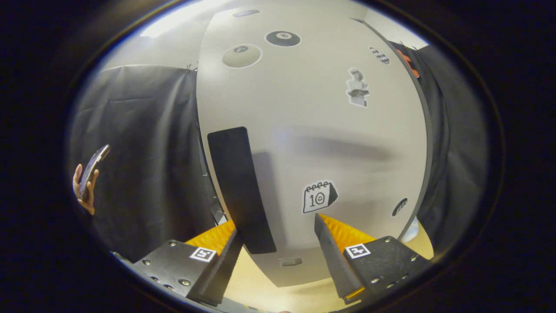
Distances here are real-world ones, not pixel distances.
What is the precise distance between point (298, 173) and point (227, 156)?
62mm

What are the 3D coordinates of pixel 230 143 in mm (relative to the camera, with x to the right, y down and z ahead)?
(-37, -16, 98)

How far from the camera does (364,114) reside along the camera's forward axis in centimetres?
11.5

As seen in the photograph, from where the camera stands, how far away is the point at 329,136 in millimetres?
119

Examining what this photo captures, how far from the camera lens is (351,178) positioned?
5.07 inches

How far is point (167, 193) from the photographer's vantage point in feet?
0.869

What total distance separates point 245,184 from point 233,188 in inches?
0.42

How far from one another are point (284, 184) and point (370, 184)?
0.094 m

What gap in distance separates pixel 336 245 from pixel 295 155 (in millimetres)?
90

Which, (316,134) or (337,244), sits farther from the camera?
(316,134)

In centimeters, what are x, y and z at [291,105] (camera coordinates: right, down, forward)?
(0.8, -5.4, 11.1)

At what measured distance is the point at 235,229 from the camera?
11.2cm

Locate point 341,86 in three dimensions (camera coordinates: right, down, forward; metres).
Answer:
(0.057, -0.082, 0.108)

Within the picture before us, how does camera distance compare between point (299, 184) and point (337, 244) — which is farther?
point (299, 184)

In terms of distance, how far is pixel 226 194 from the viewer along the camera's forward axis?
10.6cm

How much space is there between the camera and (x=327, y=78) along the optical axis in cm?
10.6

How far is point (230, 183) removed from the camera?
0.104m

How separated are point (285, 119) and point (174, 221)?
386 mm

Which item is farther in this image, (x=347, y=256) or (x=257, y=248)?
(x=257, y=248)

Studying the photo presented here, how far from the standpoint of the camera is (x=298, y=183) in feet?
0.416
